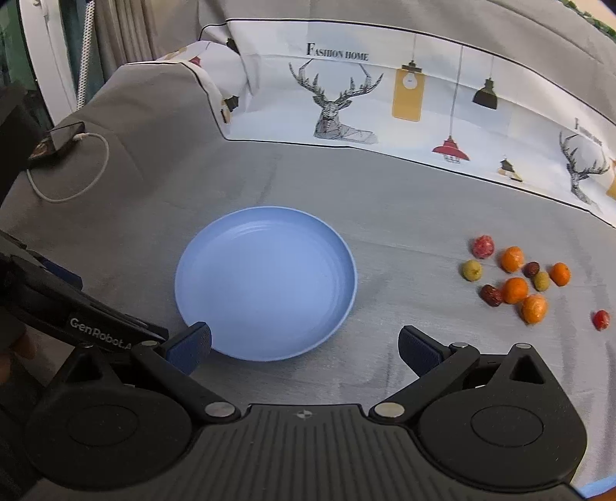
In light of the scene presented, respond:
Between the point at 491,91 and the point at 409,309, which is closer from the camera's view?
the point at 409,309

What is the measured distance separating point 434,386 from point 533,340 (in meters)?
0.33

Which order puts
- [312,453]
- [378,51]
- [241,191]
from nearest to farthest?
[312,453], [241,191], [378,51]

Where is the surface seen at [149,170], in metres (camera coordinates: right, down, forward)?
(-0.225, -0.129, 0.360)

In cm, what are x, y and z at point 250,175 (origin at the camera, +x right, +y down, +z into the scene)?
(-8.9, -13.3, 44.5)

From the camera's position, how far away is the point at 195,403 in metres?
0.06

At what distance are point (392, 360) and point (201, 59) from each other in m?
0.58

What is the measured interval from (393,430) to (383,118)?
0.59 metres

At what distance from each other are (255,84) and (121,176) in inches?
14.17

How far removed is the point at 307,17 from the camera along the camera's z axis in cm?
43.9

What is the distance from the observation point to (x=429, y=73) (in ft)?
1.49

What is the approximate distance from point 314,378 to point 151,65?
556 mm

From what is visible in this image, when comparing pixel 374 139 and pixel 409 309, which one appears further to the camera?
pixel 374 139

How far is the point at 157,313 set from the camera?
0.966ft

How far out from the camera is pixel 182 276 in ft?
1.00

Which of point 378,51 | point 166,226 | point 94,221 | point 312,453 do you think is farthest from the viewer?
point 378,51

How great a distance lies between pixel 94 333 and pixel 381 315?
26.9cm

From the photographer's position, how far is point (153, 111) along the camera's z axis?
0.34m

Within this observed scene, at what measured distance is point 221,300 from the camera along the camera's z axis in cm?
30.6

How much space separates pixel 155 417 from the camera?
0.05m

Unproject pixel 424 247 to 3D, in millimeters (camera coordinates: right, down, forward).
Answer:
(158, -15, 361)

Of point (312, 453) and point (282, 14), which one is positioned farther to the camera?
point (282, 14)

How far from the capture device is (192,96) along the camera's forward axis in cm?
40.7
